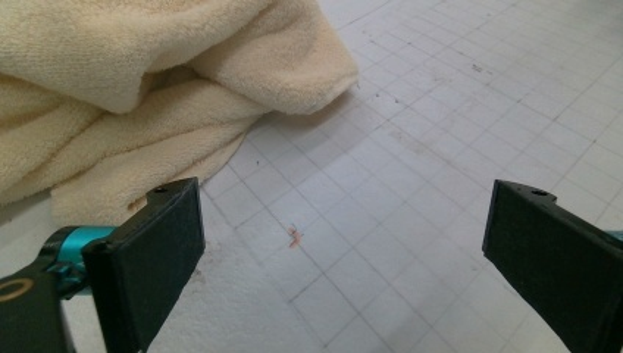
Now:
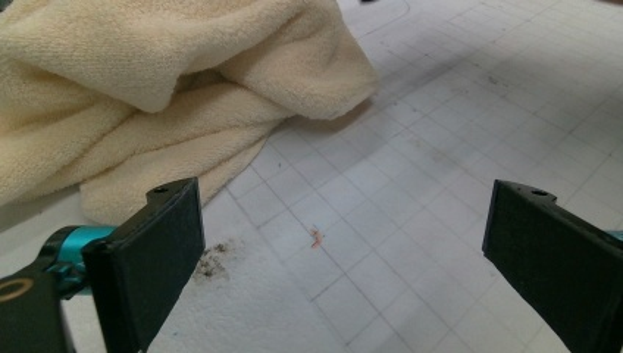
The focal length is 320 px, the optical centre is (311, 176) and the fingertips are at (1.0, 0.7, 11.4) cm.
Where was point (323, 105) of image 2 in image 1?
[299, 99]
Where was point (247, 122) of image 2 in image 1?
[222, 120]
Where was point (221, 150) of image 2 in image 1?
[195, 150]
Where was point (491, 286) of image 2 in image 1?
[472, 281]
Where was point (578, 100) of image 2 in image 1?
[563, 86]
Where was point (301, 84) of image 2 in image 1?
[276, 78]
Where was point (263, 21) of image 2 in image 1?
[232, 14]
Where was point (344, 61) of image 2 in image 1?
[322, 52]
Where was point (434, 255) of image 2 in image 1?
[415, 251]
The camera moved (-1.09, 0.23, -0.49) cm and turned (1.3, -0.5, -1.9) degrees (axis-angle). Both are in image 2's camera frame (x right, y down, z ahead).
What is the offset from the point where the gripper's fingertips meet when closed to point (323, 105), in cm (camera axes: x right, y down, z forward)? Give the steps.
Match in image 1: (299, 99)
Lens distortion: small
Corrected for the turn = (299, 99) rotated by (-1.3, 0.5, 1.9) degrees = (304, 106)
Parallax in x = 304 - 323 = -19 px
Pixels from centre = 304 - 311 = -7 px
Depth = (focal length * move right - pixels from centre * move ahead) / parallax = (320 * (-1.09) - (-7) * (-0.49)) / (-19) = (-348.8 - 3.43) / (-19) = -352.23 / (-19) = 18.5 cm
Right of the camera = (x - centre x) * depth / focal length = (323 - 311) * 18.5 / 320 = 0.7 cm
Down from the camera = (y - centre y) * depth / focal length = (105 - 176) * 18.5 / 320 = -4.1 cm
From the fingertips = (right, down, depth) - fingertips = (0.7, -4.1, 18.5) - (1.0, 0.7, 11.4) = (-0.3, -4.8, 7.1) cm
Would closing now pinch that exact spot? no
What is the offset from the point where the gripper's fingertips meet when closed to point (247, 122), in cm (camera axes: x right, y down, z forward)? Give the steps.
Match in image 1: (222, 120)
Lens distortion: small
Corrected for the turn = (222, 120) rotated by (-1.3, 0.5, 1.9) degrees = (227, 125)
Parallax in x = 227 - 247 = -20 px
Pixels from centre = 227 - 311 = -84 px
Depth = (focal length * move right - pixels from centre * move ahead) / parallax = (320 * (-1.09) - (-84) * (-0.49)) / (-20) = (-348.8 - 41.16) / (-20) = -389.96 / (-20) = 19.5 cm
Right of the camera = (x - centre x) * depth / focal length = (247 - 311) * 19.5 / 320 = -3.9 cm
Down from the camera = (y - centre y) * depth / focal length = (122 - 176) * 19.5 / 320 = -3.3 cm
From the fingertips = (right, down, depth) - fingertips = (-3.9, -3.3, 19.5) - (1.0, 0.7, 11.4) = (-4.9, -4.0, 8.1) cm
Would closing now pinch that exact spot? no
